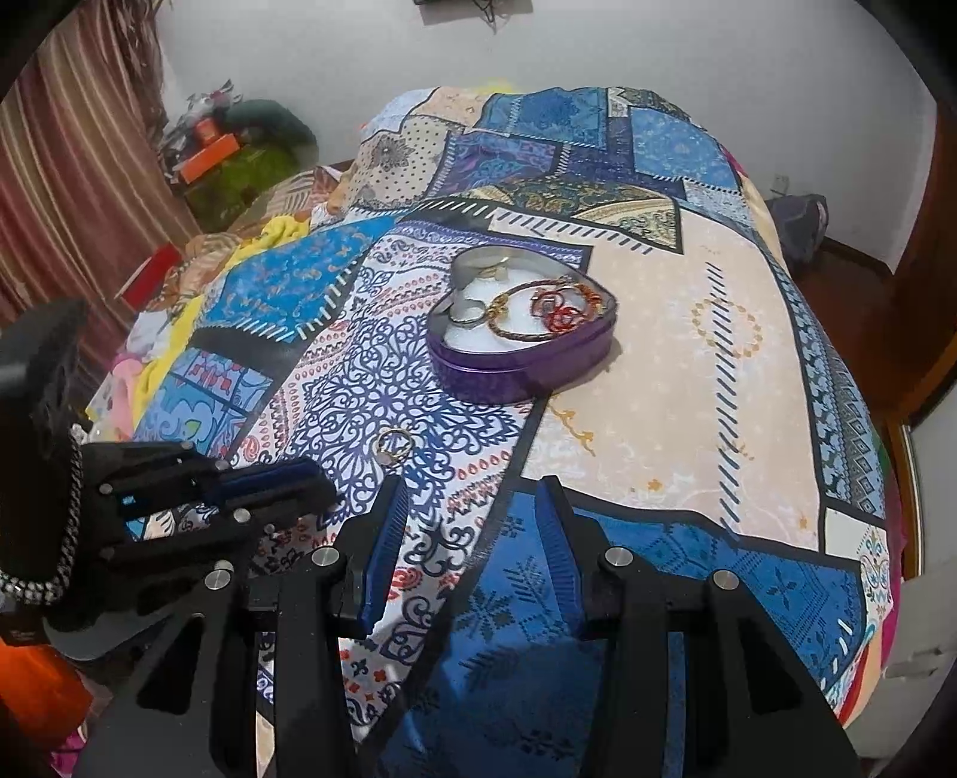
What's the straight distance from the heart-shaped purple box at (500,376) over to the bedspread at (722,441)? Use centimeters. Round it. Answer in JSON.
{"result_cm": 12}

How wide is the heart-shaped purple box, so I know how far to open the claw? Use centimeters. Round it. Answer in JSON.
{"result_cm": 10}

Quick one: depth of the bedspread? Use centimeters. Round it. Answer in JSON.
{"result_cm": 15}

